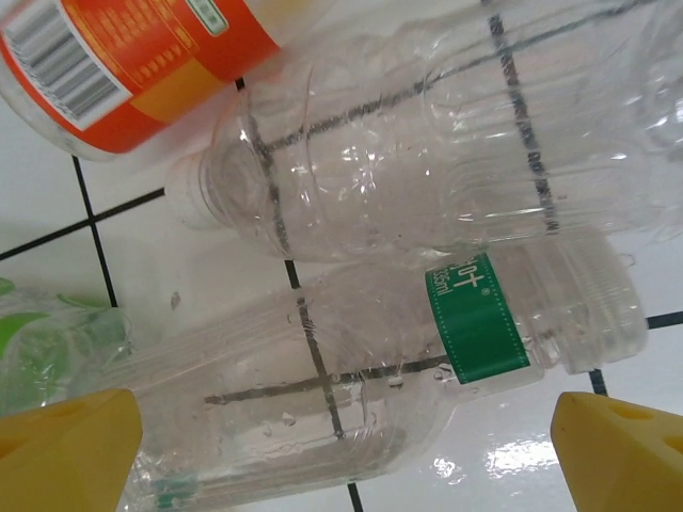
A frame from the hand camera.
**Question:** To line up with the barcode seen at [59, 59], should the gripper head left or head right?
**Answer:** left

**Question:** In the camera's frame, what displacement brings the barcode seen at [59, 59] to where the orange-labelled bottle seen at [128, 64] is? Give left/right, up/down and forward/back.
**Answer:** right by 0.8 inches / down by 0.0 inches / forward by 0.1 inches

